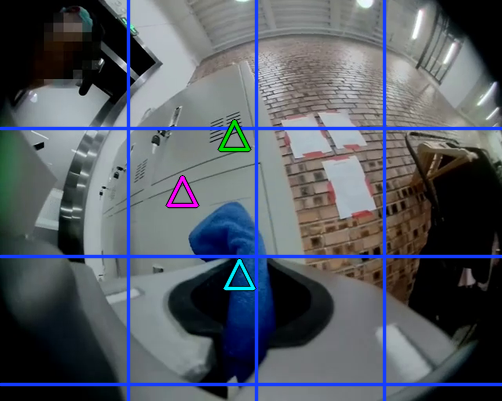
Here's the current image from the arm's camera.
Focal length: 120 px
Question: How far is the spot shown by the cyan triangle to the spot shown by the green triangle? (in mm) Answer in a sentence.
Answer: The vector from the spot shown by the cyan triangle to the spot shown by the green triangle has a length of 206 mm.

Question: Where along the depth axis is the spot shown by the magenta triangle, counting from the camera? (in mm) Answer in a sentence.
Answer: The camera depth at the spot shown by the magenta triangle is 200 mm.

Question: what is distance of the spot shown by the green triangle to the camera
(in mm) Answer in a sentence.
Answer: The spot shown by the green triangle lies at roughly 195 mm from the camera.

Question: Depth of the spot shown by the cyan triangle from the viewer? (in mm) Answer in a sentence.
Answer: Seen from the camera, the spot shown by the cyan triangle lies at a depth of 86 mm.

